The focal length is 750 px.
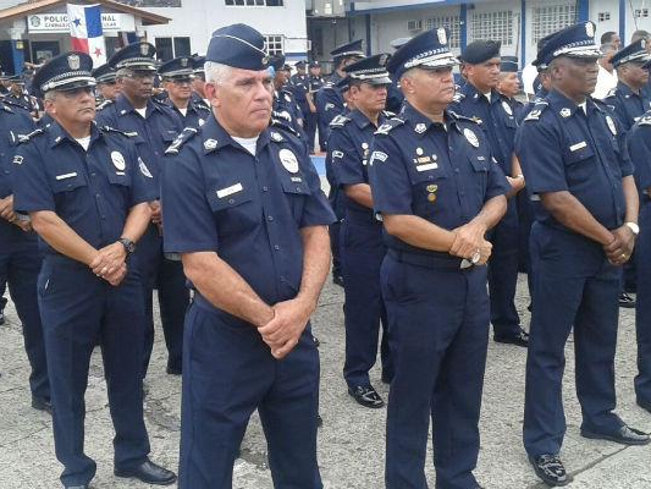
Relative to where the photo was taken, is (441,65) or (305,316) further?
(441,65)

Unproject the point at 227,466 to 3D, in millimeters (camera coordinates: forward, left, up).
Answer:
(2837, 371, -842)

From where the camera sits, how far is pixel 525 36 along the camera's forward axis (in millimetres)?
31709

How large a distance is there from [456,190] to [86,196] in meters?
1.82

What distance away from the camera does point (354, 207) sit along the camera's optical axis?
487 cm

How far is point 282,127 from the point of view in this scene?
3.10 meters

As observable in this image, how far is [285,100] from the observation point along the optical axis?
1262cm

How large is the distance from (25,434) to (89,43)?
4338mm

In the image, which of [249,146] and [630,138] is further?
[630,138]

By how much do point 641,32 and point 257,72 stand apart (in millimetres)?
7896

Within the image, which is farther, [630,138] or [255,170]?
[630,138]

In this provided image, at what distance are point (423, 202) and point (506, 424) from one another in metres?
1.73

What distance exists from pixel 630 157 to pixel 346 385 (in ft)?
7.64

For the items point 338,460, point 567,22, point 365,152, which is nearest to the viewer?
point 338,460

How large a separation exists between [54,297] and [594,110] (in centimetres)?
292

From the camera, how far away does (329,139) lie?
503 cm

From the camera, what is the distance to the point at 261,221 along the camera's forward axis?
2781 mm

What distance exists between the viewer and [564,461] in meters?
3.93

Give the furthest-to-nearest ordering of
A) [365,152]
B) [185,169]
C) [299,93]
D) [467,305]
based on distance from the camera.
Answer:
[299,93] > [365,152] > [467,305] > [185,169]

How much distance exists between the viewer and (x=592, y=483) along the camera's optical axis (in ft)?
12.1

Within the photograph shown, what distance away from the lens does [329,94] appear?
39.1ft

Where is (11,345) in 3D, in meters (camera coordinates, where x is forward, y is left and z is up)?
(6.23, 2.62, -0.84)

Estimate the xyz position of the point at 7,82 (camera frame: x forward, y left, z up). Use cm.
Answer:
(1267, 539, 275)
